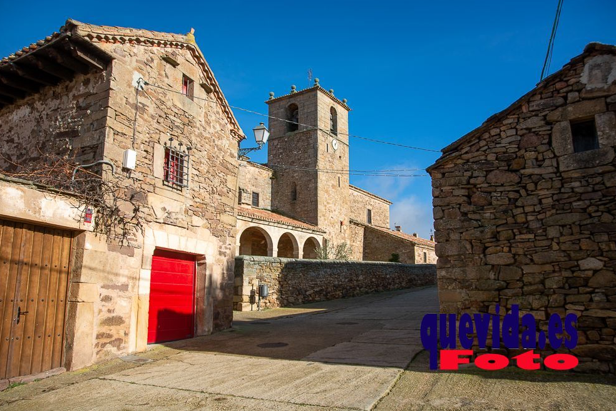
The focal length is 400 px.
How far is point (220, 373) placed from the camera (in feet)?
19.3

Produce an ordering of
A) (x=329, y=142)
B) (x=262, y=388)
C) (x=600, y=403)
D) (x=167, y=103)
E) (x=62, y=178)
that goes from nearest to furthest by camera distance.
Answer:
(x=600, y=403), (x=262, y=388), (x=62, y=178), (x=167, y=103), (x=329, y=142)

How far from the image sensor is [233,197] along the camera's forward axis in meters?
10.6

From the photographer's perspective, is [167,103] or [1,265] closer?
[1,265]

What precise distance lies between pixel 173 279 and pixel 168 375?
9.72 ft

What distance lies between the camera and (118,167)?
7.08m

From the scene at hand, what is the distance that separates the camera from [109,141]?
695cm

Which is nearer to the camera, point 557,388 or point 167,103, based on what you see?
point 557,388

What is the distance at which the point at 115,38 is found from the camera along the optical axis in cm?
732

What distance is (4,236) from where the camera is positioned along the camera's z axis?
5382 mm

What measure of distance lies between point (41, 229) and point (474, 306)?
255 inches

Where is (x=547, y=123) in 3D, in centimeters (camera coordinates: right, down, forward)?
(358, -122, 605)

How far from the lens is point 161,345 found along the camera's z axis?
7919mm

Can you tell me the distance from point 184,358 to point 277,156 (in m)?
23.4

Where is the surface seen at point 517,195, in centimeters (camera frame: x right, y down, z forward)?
(313, -15, 606)

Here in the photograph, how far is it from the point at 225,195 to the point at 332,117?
21.6 m

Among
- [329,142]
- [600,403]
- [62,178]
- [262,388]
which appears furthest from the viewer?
[329,142]

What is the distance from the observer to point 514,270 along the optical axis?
5.86 meters

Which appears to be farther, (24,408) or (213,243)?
(213,243)

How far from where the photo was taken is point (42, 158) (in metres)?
7.59

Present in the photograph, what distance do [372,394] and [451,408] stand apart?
0.87 meters

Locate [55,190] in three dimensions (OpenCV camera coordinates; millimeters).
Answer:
(-3661, -223, 5843)

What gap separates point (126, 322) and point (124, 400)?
8.11 feet
